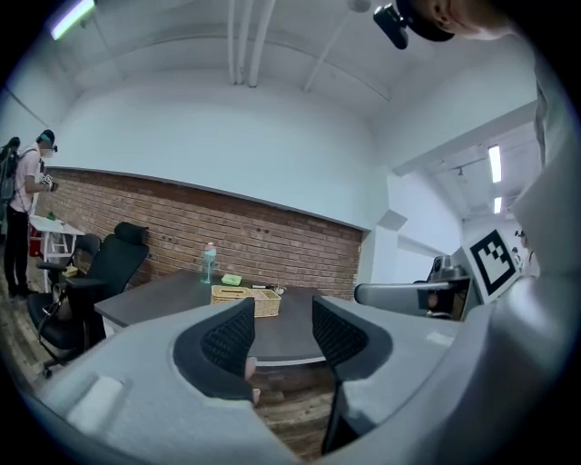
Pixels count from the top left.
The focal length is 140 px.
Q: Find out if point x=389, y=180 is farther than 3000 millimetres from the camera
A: no
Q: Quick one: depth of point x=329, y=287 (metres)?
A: 1.315
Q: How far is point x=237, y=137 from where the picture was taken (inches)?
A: 40.7
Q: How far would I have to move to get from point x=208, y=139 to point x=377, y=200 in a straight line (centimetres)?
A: 178.5
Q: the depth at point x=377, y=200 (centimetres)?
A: 134.7
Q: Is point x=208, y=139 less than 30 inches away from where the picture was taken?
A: no
